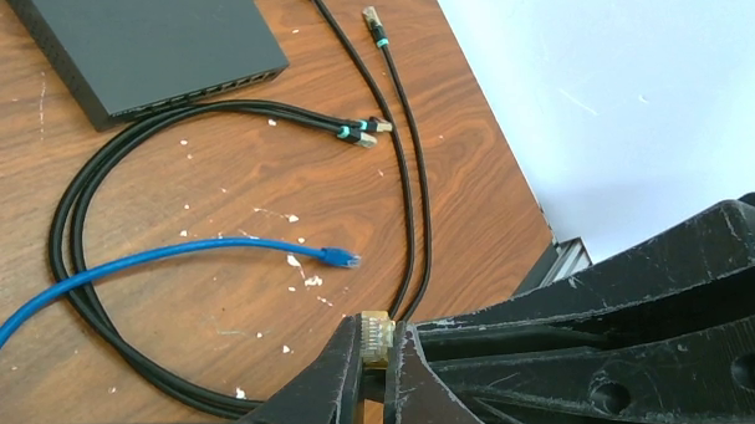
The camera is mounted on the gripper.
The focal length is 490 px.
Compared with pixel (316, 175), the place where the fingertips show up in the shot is lower.
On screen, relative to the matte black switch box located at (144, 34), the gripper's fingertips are lower.
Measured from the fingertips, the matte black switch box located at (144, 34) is 29 cm away.
